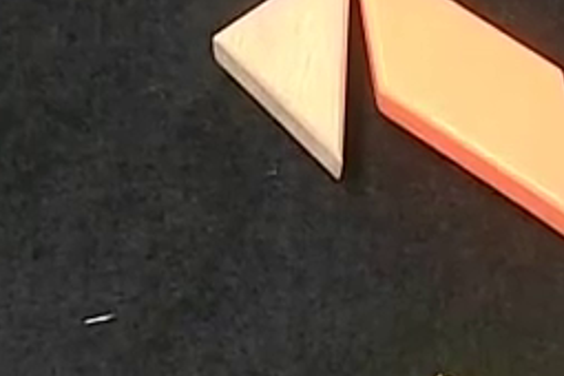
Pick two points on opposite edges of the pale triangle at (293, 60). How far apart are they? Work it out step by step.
True size ≈ 2.5 cm
Opposite edges: (214, 57), (345, 63)
Size in pixels = sqrt((345 - 214)^2 + (63 - 57)^2) = 131 px
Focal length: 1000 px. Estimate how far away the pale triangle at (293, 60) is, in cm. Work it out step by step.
Depth = focal length * true size / size in pixels = 1000 * 2.5 / 131 = 19.1 cm
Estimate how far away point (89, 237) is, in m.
0.178
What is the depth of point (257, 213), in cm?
18.2
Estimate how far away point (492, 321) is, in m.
0.177
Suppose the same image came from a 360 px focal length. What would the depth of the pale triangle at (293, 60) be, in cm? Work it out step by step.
Depth = focal length * true size / size in pixels = 360 * 2.5 / 131 = 6.9 cm
